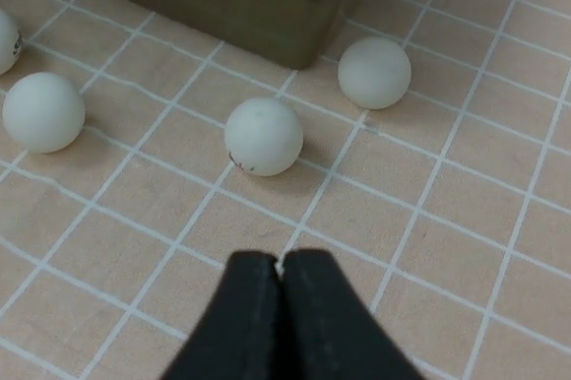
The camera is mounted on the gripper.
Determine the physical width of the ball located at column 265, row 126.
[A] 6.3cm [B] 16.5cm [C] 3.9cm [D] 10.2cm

[C] 3.9cm

